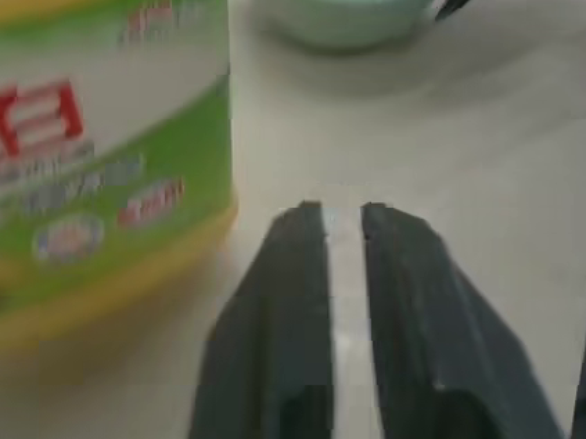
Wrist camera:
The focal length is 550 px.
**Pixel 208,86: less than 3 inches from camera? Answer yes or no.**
no

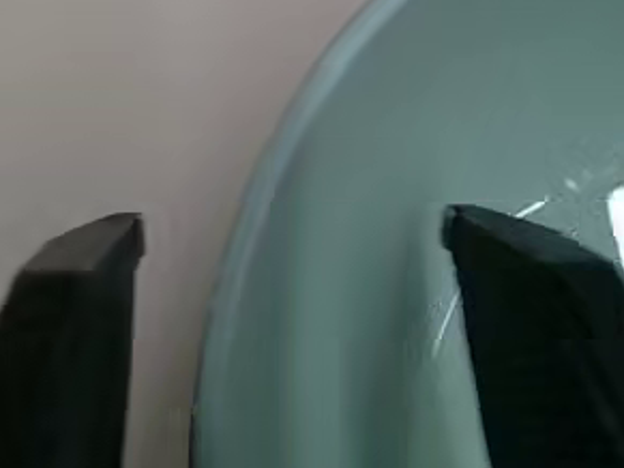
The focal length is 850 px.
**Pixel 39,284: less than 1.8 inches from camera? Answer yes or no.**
no

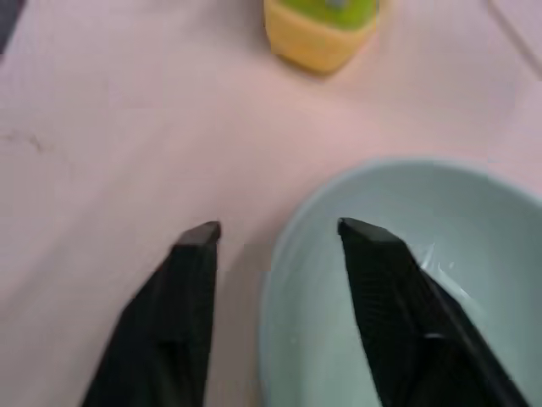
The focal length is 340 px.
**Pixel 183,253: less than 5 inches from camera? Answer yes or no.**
yes

